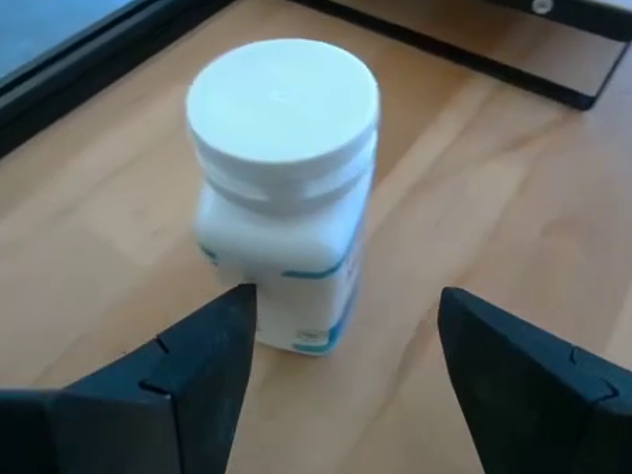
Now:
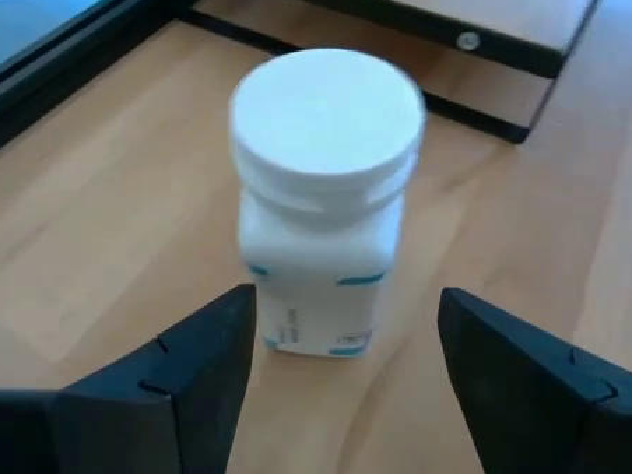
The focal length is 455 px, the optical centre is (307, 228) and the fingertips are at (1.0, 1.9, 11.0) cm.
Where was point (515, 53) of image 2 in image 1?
[588, 16]
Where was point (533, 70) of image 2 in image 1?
[606, 33]
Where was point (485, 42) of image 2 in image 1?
[559, 5]
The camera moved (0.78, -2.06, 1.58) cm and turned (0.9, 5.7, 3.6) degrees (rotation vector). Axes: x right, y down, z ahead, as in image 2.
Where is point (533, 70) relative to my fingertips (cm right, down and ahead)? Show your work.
In image 1: (606, 33)
Lens distortion: small
Without the rotation = (606, 33) rotated by (-0.9, -5.7, -3.6) degrees = (532, 36)
Disparity in y = 36 - 70 = -34 px
Pixels from centre = 36 - 228 = -192 px
Depth = (focal length × move down - pixels from centre × move ahead) / disparity = (455 × (-2.06) - (-192) × 1.58) / (-34) = (-937.3 - (-303.36)) / (-34) = -633.94 / (-34) = 18.6 cm
Right of the camera = (x - centre x) × depth / focal length = (533 - 307) × 18.6 / 455 = 9.2 cm
Down from the camera = (y - centre y) × depth / focal length = (70 - 228) × 18.6 / 455 = -6.5 cm
From the fingertips = (right, down, depth) - fingertips = (9.2, -6.5, 18.6) - (1.0, 1.9, 11.0) = (8.2, -8.4, 7.6) cm
If I closed now, would that point be between the fingertips? no
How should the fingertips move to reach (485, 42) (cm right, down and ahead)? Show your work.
In image 1: (559, 5)
Lens distortion: small, but the shift is too small to rely on once the turn is undone
Depth ≈ 18.4 cm
Right of the camera = (x - centre x) × depth / focal length = (485 - 307) × 18.4 / 455 = 7.2 cm
Down from the camera = (y - centre y) × depth / focal length = (42 - 228) × 18.4 / 455 = -7.5 cm
From the fingertips = (right, down, depth) - fingertips = (7.2, -7.5, 18.4) - (1.0, 1.9, 11.0) = (6.2, -9.4, 7.4) cm
If I closed now, would that point be between the fingertips? no
